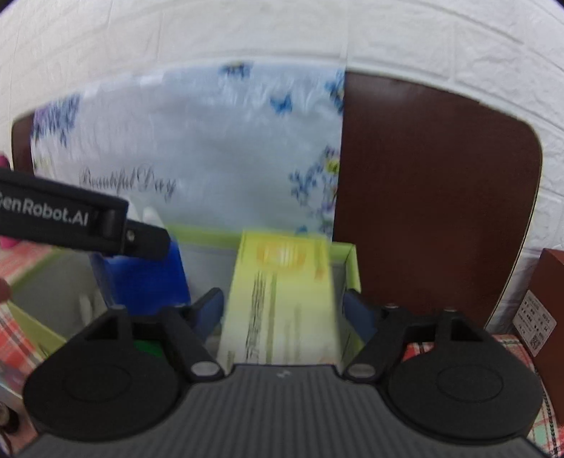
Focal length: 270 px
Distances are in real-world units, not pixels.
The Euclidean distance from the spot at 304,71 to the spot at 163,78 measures 5.4 inches.
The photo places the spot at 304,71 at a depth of 7.4 inches.
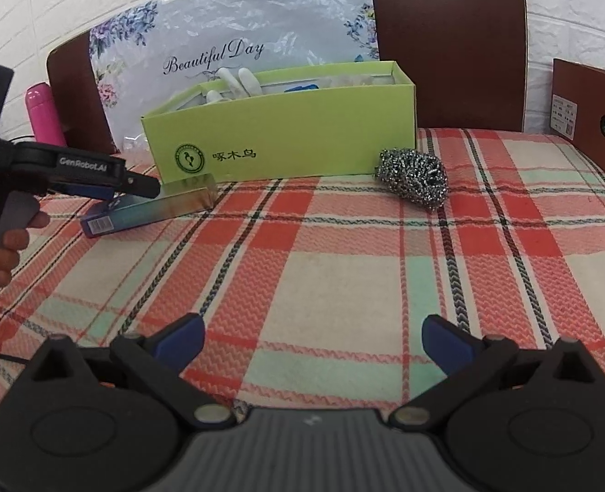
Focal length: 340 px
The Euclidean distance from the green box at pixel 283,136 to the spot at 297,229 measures 4.0 inches.
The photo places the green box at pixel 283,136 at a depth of 12.2 inches.
